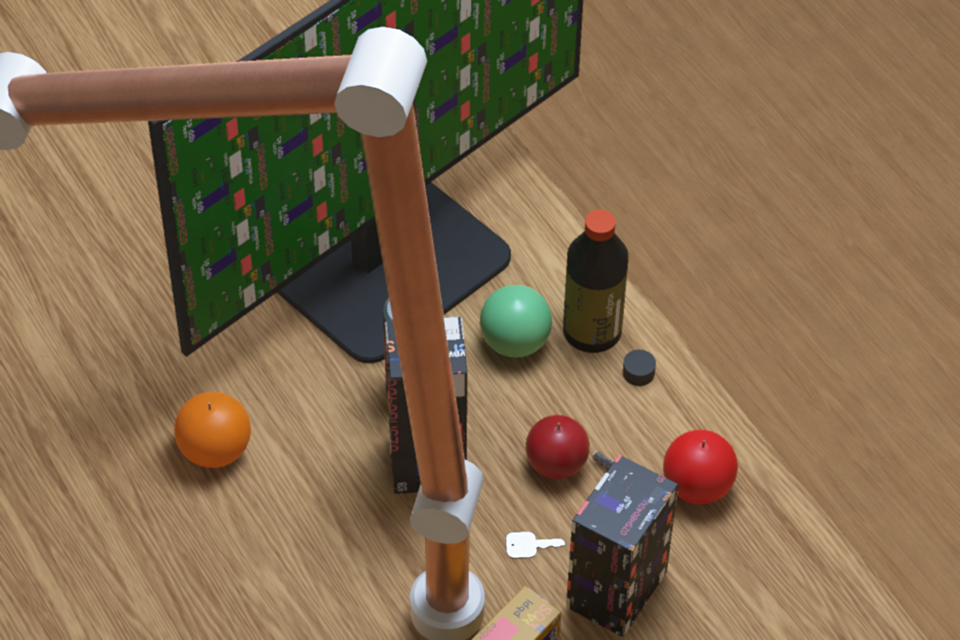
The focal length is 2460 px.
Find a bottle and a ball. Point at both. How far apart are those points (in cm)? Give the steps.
Bottle: pixel (595, 285), depth: about 245.6 cm
Ball: pixel (515, 321), depth: about 248.5 cm
Offset in the image plane: about 8.7 cm
Depth offset = 248.5 - 245.6 = 2.9 cm
Straight-line distance = sqrt(offset in the image plane^2 + depth offset^2) = sqrt(8.7^2 + 2.9^2) = 9.2 cm
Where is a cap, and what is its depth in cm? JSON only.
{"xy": [639, 367], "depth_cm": 251.0}
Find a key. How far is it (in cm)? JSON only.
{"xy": [527, 545], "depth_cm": 239.6}
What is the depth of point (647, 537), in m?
2.245
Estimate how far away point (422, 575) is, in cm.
233.8
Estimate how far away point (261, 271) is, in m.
2.416
